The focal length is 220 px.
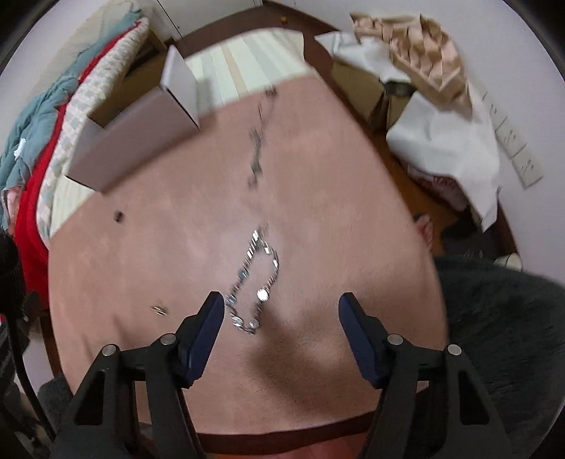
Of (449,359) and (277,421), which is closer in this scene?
(449,359)

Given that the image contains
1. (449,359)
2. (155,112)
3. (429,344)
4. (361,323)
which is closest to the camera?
(449,359)

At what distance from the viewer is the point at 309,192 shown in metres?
0.165

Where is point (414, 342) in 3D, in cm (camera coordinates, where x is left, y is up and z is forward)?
(-9.9, -7.6, 12.6)

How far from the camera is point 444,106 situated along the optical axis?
0.373 meters

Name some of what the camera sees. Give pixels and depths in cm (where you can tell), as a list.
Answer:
- pink mat (176, 247): 17.9 cm
- thin silver chain (259, 138)
- silver bracelet (254, 282)
- small dark ring (118, 216)
- cardboard box (141, 124): 16.4 cm

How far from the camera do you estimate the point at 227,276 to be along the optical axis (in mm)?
164

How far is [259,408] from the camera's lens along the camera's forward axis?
136 millimetres

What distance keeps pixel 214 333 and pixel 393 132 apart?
64.9 cm

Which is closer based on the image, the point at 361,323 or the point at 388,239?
the point at 361,323

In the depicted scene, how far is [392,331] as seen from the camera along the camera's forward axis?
13.2cm

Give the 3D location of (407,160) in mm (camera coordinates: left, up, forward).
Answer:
(-355, 223, 507)

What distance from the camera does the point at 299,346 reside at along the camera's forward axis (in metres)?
0.143

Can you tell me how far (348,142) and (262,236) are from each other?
10.9 centimetres

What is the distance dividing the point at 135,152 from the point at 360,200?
0.800 ft

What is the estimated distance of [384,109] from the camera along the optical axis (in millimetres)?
502

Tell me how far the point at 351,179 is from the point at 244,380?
0.591ft

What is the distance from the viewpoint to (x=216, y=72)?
232 mm
